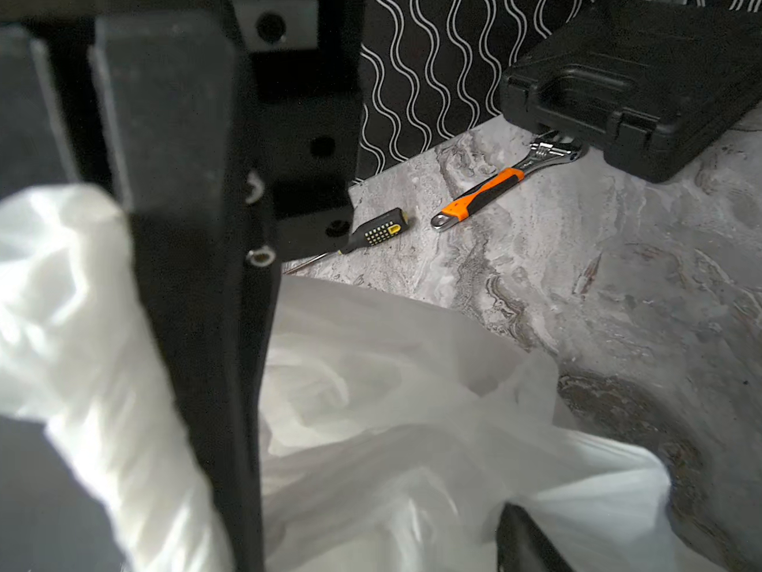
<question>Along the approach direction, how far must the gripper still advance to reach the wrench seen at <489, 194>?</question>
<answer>40.3cm.</answer>
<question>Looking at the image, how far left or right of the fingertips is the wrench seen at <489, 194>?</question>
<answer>10.9cm right.</answer>
